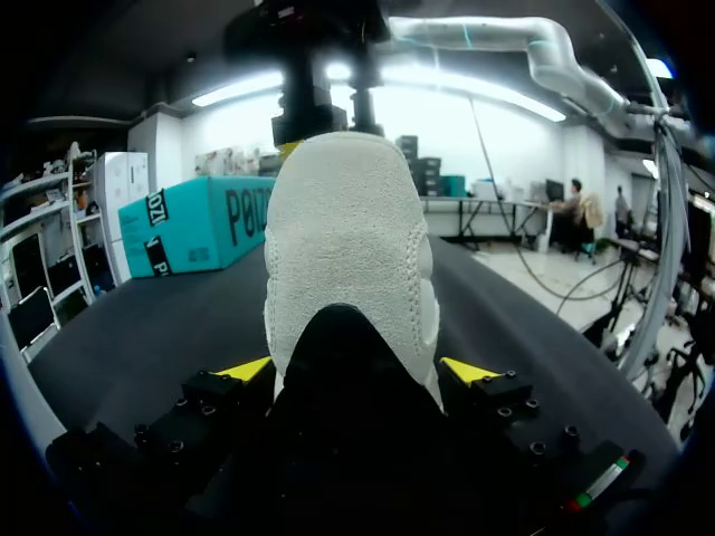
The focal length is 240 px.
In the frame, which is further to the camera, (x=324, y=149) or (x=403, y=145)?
(x=403, y=145)

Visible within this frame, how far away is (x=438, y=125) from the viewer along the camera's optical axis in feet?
8.578

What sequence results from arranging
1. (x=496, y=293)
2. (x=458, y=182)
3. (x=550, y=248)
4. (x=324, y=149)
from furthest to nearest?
1. (x=550, y=248)
2. (x=458, y=182)
3. (x=496, y=293)
4. (x=324, y=149)

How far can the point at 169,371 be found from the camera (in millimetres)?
125

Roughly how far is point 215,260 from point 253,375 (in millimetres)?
328

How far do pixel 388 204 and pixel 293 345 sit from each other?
0.058 metres

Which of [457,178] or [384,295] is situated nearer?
[384,295]

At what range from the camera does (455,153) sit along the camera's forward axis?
2.741m

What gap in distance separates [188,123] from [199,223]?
12.919 ft

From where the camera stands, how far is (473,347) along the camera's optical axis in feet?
0.482

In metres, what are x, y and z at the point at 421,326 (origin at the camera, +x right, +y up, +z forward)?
(0.022, -0.018, 0.078)

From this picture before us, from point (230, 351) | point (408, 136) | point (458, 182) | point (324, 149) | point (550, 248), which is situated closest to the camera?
point (324, 149)

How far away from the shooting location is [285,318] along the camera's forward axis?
0.079 metres

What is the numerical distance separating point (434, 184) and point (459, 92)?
1.672 meters

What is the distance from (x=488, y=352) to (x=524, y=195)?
3831 mm

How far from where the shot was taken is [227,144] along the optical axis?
265.6cm

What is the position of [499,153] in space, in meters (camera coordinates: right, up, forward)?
(2.146, 1.825, 2.772)

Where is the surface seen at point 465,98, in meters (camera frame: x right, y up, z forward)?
(1.558, 2.553, 2.477)

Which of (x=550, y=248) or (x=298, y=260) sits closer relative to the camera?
(x=298, y=260)

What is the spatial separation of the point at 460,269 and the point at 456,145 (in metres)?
3.222

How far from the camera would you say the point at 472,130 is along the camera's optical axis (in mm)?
2636

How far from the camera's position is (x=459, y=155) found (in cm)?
275.5

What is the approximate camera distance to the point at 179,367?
131mm
